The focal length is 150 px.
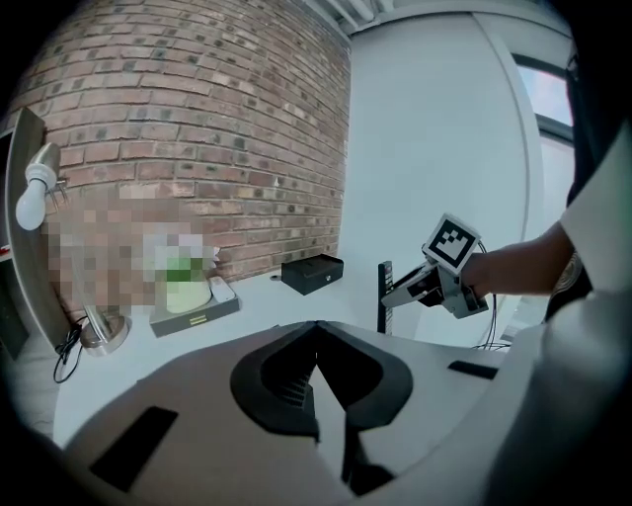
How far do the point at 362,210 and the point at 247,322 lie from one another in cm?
86.4

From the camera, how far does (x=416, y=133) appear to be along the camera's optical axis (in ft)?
2.00

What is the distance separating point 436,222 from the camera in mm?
646

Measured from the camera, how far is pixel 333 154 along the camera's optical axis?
0.80 meters

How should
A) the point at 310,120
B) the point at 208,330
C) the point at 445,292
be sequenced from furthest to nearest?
the point at 310,120 → the point at 208,330 → the point at 445,292

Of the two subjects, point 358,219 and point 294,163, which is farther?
point 358,219

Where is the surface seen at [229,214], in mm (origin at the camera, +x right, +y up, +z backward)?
(-302, 129, -483)

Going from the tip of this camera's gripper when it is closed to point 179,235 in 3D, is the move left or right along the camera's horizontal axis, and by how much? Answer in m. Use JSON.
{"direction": "left", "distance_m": 0.294}

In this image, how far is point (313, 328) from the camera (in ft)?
0.32

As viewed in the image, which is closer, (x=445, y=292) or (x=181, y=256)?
(x=445, y=292)

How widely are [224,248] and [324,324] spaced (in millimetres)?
524

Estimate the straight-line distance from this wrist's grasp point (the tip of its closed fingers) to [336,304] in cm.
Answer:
39.9

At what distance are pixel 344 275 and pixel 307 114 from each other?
838 millimetres

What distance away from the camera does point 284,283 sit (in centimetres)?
58.8

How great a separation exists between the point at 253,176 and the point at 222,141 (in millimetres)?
165

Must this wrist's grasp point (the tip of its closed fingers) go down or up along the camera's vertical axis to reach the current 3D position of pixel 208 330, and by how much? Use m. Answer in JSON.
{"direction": "down", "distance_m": 0.144}

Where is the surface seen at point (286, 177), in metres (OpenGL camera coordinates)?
(-0.122, 0.328, -0.617)

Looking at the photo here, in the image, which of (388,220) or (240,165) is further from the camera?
(388,220)

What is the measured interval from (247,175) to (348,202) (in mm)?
674

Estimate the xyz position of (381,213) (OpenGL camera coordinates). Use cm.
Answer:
(40.4, 22.4, -83.7)

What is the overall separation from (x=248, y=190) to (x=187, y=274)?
365mm

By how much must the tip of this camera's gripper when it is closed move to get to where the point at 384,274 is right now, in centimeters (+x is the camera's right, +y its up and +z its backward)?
(12.2, 1.0, -15.0)

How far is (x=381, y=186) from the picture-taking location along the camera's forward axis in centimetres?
80.6

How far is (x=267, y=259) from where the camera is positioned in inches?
25.58

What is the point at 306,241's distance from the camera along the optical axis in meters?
0.81

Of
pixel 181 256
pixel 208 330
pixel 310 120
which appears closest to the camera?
pixel 181 256

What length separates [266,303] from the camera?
17.62 inches
